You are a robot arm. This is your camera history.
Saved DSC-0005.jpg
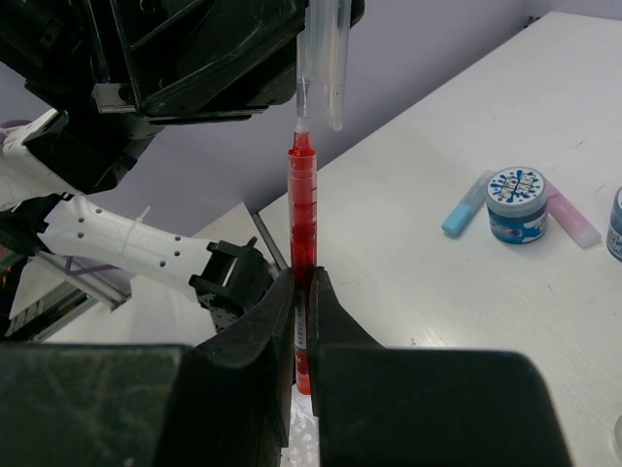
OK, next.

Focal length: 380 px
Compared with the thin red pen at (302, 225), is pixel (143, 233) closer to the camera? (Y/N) N
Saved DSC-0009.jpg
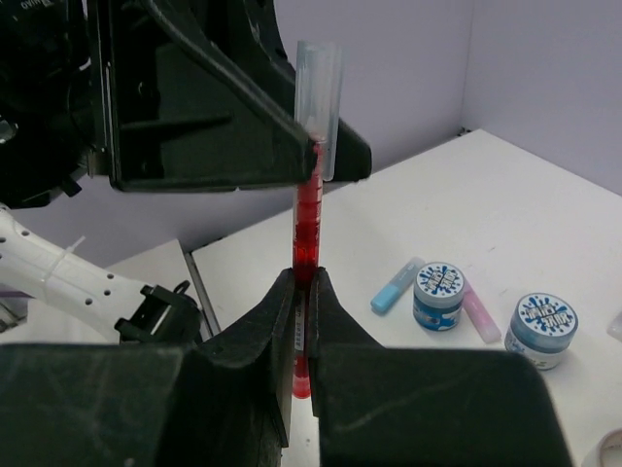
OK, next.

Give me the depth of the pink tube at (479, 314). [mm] 512 millimeters
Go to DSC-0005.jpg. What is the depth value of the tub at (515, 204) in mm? 416 millimeters
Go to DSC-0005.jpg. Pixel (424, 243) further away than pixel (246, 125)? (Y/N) N
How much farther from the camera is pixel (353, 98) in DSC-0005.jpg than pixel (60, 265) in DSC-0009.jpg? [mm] 334 millimeters
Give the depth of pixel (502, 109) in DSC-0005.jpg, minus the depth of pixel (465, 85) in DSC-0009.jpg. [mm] -259 millimeters
